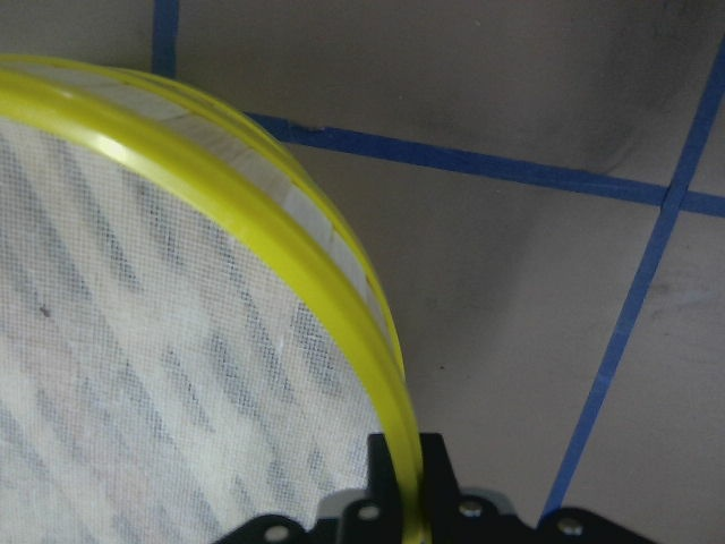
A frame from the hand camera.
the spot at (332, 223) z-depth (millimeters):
145
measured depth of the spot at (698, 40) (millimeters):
230
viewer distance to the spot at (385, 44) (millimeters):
222
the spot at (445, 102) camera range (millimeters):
232
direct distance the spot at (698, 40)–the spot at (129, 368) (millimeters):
264
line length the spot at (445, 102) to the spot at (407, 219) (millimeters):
56
